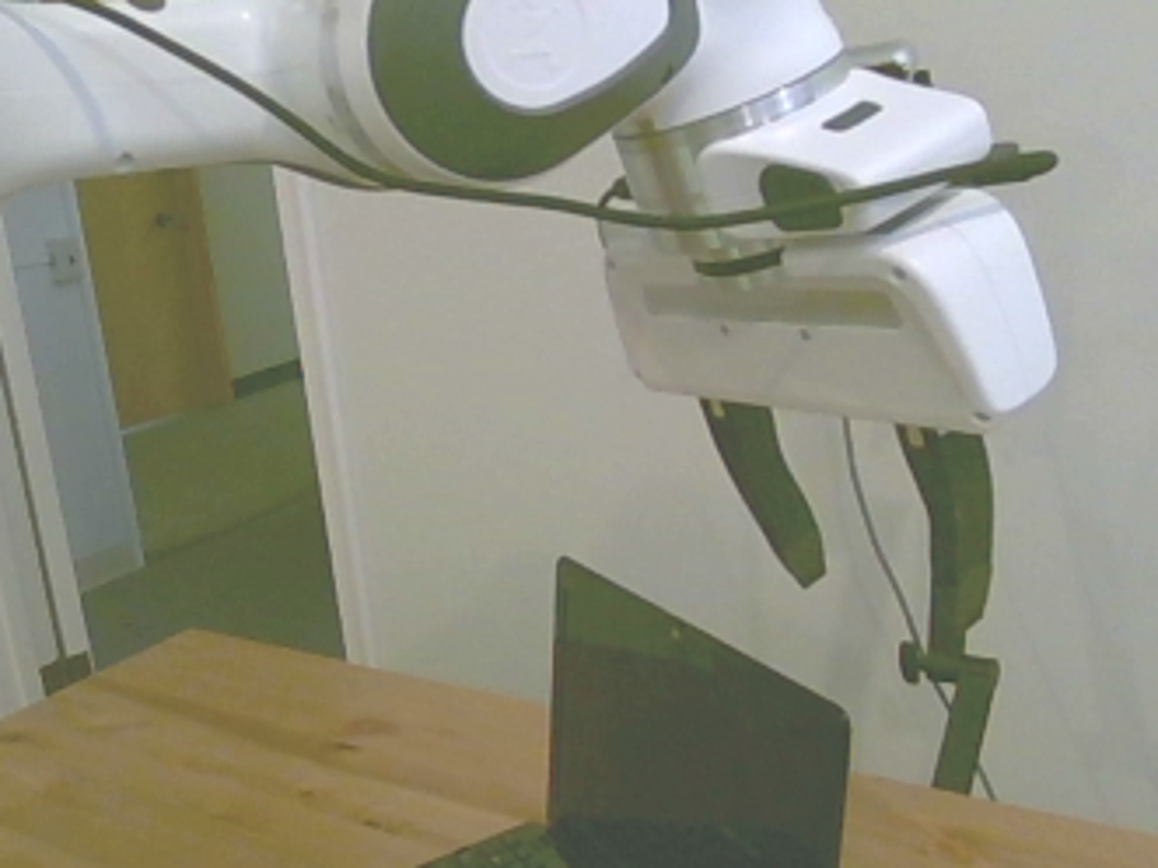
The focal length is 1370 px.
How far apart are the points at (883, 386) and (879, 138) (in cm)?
8.9
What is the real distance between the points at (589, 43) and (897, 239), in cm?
11.3
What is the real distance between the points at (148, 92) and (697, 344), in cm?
23.6
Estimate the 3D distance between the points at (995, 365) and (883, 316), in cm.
4.1
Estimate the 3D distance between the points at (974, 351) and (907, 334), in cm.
2.7
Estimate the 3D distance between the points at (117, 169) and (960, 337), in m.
0.297
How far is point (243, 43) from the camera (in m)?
0.508
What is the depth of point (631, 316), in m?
0.585
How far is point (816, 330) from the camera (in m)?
0.488
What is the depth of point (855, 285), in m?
0.463
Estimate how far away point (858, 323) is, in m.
0.467
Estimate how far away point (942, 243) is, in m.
0.424
